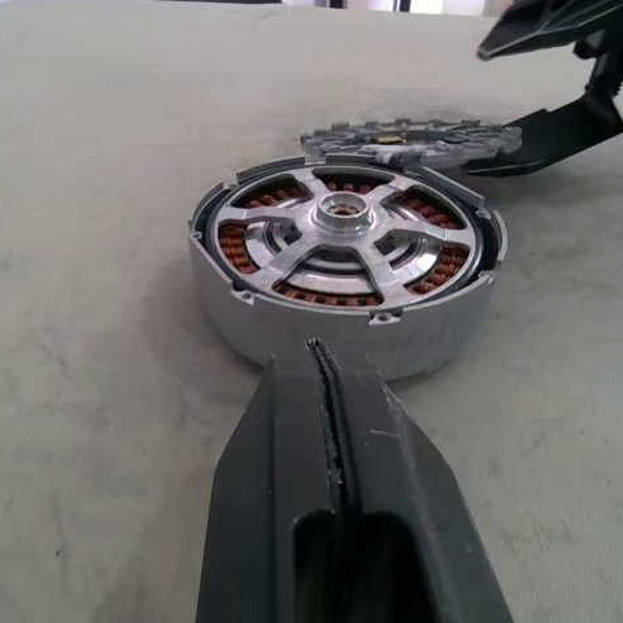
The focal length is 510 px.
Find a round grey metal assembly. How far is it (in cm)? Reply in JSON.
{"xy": [373, 258], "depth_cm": 13.6}
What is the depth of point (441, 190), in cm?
16.4
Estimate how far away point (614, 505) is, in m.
0.107
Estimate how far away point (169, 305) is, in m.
0.166
